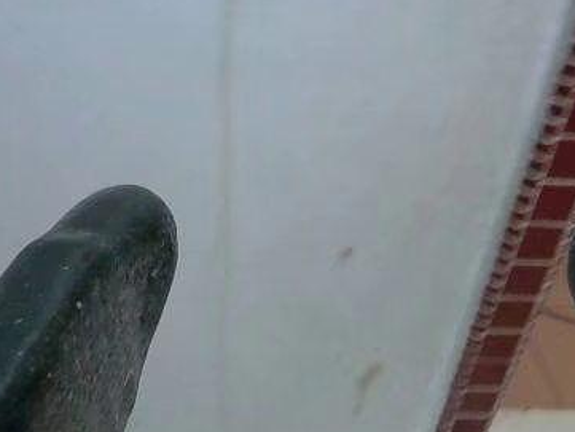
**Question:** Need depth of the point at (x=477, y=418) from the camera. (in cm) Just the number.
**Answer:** 80.9

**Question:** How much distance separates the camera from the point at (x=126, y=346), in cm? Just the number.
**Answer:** 8.5

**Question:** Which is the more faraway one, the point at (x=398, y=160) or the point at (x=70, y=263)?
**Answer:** point at (x=398, y=160)

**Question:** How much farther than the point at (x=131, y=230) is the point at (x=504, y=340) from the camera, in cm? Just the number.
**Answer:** 64.3

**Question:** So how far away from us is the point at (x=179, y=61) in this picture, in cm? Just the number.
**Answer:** 54.5

